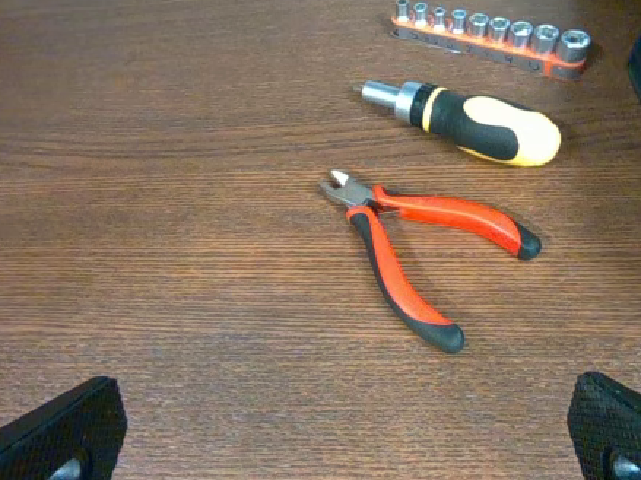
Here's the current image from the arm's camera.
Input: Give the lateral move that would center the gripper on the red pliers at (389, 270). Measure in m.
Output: right: 0.018
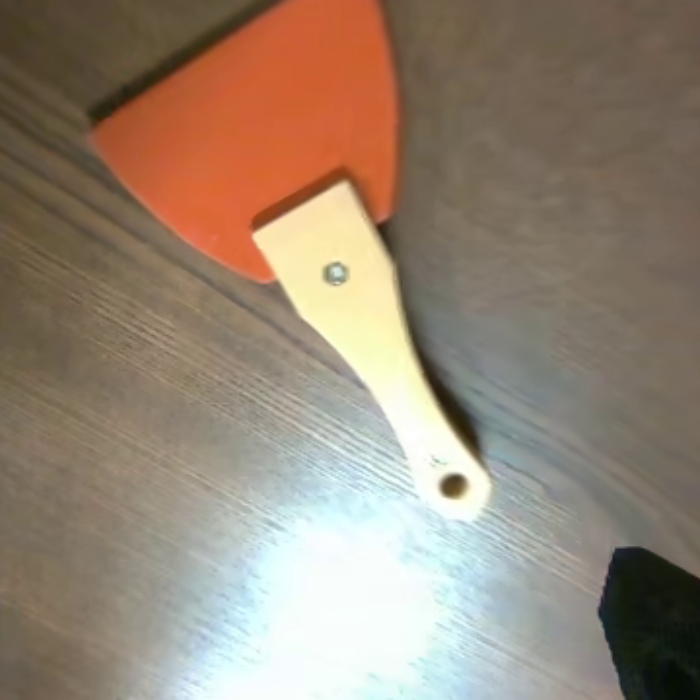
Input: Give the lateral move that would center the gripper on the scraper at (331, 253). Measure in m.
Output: right: 0.010
